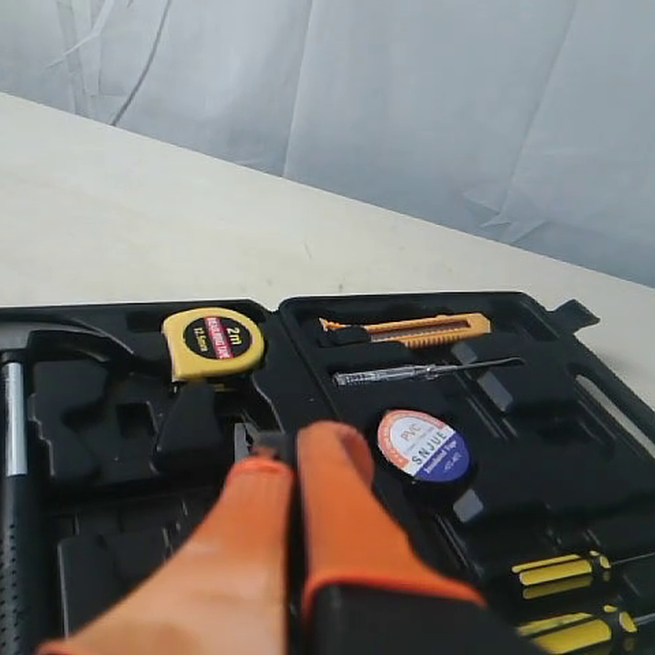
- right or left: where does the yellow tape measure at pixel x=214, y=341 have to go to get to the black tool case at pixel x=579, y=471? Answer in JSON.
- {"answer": "right"}
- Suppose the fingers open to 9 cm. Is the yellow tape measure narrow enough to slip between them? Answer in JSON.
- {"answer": true}
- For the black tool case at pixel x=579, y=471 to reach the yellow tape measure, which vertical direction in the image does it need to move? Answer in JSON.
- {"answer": "up"}
